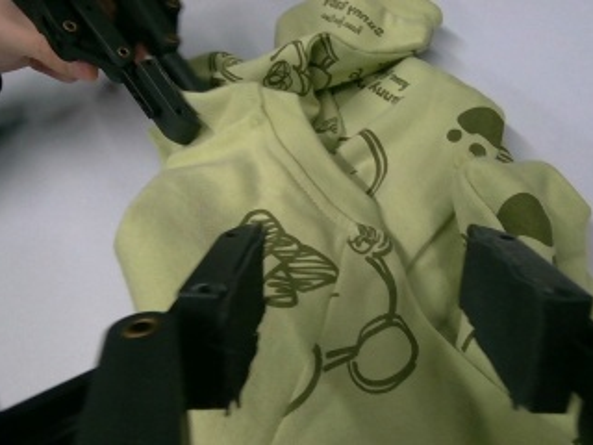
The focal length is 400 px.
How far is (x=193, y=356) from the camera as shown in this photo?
70 millimetres

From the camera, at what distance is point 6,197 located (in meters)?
0.291

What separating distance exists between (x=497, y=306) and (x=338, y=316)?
0.186 ft

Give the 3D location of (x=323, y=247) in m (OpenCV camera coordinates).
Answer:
(0.010, 0.009, 0.144)

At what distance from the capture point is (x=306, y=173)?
6.47 inches

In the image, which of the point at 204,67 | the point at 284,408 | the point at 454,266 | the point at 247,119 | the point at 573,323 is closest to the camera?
the point at 573,323

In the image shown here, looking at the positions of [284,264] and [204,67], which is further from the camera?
[204,67]

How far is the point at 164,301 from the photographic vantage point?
115mm

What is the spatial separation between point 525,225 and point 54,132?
0.323m

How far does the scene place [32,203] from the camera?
11.00 inches

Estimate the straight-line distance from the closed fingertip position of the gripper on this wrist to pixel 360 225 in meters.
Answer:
0.043

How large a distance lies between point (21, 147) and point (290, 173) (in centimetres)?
25.7

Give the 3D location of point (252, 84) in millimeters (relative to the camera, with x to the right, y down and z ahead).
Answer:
(-22, -70, 207)

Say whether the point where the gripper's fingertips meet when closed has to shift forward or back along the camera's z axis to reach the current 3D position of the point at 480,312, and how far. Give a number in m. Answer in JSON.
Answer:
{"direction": "back", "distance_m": 0.027}

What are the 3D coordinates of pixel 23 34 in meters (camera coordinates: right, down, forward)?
(-0.142, -0.098, 0.219)

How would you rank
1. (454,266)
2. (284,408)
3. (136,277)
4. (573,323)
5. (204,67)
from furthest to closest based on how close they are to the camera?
(204,67) > (454,266) > (136,277) > (284,408) > (573,323)

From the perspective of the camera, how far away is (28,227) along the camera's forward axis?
269mm

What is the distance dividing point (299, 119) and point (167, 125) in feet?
0.229

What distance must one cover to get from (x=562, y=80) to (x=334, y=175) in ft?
0.465

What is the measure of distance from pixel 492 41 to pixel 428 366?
198 mm

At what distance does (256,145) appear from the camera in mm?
178

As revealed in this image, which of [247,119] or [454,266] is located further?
[247,119]

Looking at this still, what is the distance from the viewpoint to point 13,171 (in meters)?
0.303

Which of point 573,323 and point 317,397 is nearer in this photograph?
point 573,323

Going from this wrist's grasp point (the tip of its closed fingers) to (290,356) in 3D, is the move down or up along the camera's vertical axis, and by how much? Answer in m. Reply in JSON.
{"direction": "down", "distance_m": 0.031}

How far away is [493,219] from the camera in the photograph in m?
0.129

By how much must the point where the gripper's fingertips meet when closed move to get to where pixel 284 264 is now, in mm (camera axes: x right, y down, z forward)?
(-20, 8, 26)
